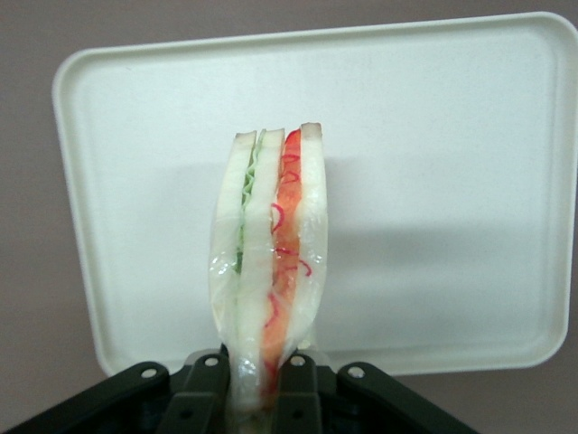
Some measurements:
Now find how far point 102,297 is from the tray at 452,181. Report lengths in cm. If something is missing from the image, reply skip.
29.7 cm.

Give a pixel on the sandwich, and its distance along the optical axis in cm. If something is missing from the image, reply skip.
269,262, 13.6 cm

